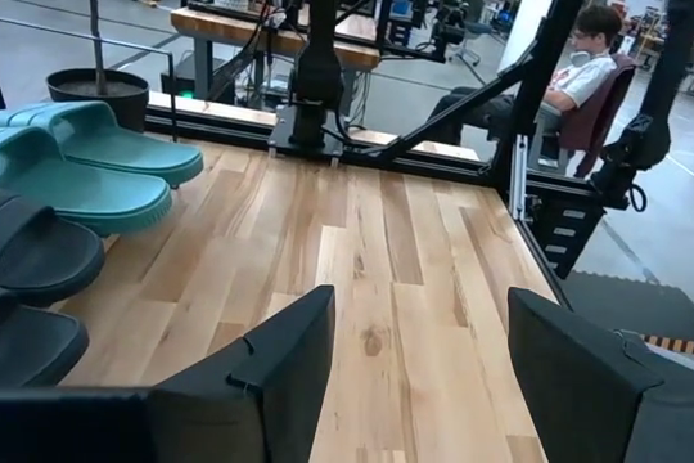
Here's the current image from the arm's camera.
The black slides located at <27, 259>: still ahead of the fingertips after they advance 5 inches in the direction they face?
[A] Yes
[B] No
[A] Yes
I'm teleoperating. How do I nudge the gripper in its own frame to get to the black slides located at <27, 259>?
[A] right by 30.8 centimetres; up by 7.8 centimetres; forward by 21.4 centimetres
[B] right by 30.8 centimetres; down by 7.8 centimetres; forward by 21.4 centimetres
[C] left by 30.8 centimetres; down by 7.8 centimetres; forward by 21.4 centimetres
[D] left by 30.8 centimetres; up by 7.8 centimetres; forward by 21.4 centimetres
[C] left by 30.8 centimetres; down by 7.8 centimetres; forward by 21.4 centimetres
